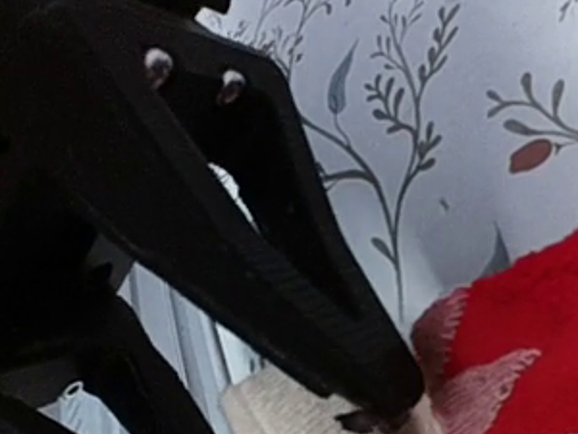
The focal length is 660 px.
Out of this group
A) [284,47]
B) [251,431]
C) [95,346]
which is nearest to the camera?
[251,431]

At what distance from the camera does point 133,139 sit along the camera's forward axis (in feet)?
0.280

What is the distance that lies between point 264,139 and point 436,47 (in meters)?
0.070

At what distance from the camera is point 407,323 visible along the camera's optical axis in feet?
0.443

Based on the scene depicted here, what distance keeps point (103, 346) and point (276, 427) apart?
0.049 m

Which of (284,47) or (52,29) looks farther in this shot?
(284,47)

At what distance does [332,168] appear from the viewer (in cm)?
18.6

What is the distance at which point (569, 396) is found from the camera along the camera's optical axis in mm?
82

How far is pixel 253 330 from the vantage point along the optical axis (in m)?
0.089

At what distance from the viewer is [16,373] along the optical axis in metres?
0.115

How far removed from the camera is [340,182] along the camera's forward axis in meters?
0.179

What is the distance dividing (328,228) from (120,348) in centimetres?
5.6

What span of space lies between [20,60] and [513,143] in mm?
95

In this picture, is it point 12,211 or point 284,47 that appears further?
point 284,47

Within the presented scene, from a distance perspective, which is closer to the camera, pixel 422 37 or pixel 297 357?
pixel 297 357

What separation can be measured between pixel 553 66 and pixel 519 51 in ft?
0.043

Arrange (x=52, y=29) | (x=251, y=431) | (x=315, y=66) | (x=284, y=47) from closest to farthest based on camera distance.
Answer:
1. (x=52, y=29)
2. (x=251, y=431)
3. (x=315, y=66)
4. (x=284, y=47)

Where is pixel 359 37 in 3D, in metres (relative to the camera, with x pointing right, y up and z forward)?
(0.021, 0.058, 0.207)

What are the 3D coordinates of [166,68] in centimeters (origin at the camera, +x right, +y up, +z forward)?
(-2.1, 2.4, 10.6)

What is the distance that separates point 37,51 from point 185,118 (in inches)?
1.43

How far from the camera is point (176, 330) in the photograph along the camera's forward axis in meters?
0.233

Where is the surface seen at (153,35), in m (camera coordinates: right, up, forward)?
(-0.022, 0.029, 0.101)

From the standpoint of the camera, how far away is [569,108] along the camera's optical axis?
4.78 inches
